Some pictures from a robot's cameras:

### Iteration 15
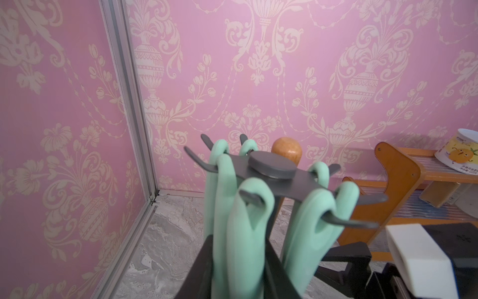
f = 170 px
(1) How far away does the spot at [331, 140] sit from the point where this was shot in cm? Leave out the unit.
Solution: 52

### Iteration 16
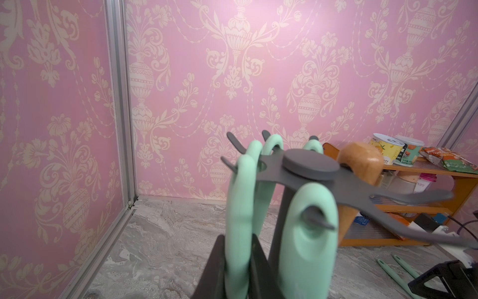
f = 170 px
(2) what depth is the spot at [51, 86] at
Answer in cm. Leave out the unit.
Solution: 30
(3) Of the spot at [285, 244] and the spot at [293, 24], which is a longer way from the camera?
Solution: spot at [293, 24]
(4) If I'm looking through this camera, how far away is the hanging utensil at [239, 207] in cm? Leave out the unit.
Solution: 7
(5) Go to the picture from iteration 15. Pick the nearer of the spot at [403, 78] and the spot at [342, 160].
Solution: spot at [403, 78]
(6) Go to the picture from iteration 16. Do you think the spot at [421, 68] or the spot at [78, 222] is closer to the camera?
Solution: spot at [78, 222]

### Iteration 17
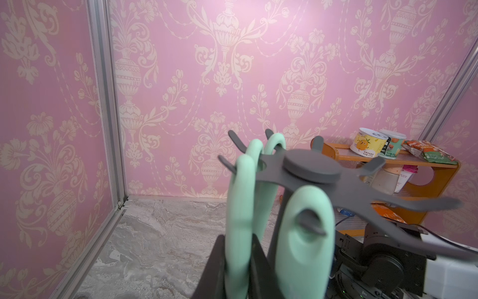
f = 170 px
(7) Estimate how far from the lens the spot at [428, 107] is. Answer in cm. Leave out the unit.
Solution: 67
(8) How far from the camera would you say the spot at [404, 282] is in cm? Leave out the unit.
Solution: 21
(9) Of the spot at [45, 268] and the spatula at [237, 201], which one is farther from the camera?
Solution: spot at [45, 268]

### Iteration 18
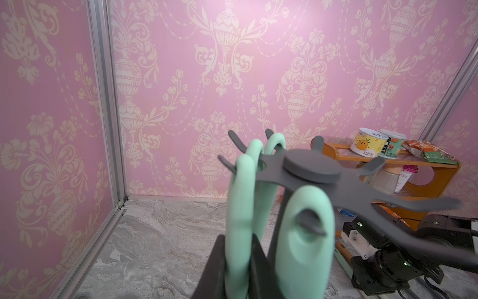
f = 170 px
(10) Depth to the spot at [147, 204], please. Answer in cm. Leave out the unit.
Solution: 59
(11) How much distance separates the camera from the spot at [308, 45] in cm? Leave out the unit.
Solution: 53
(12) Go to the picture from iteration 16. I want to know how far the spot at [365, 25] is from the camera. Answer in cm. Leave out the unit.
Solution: 51
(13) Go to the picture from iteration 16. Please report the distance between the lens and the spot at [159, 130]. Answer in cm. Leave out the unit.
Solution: 57

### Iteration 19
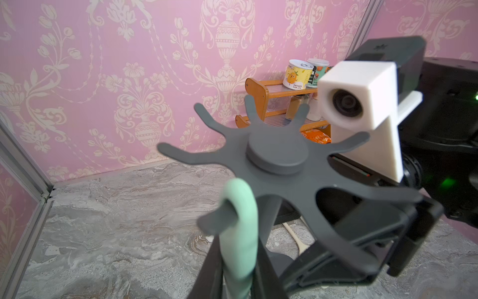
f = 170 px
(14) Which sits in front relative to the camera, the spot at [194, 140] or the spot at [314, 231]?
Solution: spot at [314, 231]
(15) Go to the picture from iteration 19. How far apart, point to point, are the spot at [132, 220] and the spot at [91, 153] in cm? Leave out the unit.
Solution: 26
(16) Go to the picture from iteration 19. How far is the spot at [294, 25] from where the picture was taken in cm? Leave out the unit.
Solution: 59

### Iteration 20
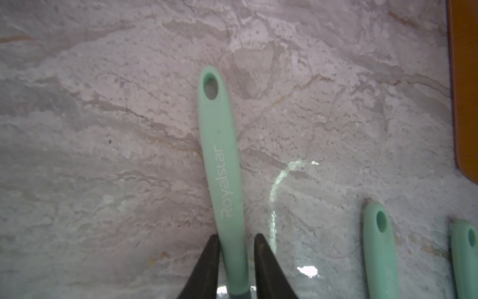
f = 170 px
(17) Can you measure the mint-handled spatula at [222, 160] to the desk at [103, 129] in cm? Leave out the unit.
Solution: 6
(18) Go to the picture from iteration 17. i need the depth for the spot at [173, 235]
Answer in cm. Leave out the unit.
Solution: 50
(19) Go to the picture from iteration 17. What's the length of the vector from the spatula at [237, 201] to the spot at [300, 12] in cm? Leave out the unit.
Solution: 61
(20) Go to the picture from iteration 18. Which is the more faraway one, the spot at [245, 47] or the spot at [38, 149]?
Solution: spot at [245, 47]
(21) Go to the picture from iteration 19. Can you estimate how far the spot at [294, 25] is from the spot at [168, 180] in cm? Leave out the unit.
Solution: 66
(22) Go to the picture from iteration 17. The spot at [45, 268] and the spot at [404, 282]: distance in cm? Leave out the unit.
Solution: 63
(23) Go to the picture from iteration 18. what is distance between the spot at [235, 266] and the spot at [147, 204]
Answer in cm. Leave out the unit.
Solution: 62
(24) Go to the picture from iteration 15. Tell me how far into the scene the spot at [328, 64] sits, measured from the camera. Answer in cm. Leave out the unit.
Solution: 41
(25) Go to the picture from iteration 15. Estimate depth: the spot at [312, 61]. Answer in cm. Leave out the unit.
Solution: 41
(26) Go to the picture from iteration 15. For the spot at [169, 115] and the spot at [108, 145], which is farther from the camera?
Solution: spot at [169, 115]
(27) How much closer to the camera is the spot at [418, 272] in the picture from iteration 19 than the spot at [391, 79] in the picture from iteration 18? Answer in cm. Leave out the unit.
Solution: 18
